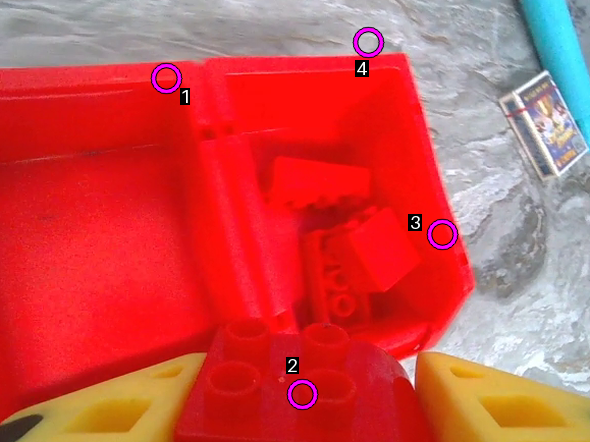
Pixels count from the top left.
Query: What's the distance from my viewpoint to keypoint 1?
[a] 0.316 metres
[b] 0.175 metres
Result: [b] 0.175 metres
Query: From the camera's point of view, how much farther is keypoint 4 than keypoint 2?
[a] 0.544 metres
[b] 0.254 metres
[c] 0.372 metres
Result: [b] 0.254 metres
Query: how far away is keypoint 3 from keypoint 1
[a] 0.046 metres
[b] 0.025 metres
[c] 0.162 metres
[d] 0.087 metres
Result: [c] 0.162 metres
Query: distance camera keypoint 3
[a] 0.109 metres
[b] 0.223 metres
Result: [b] 0.223 metres
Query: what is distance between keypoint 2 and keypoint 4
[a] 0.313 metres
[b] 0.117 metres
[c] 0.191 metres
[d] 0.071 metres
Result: [a] 0.313 metres
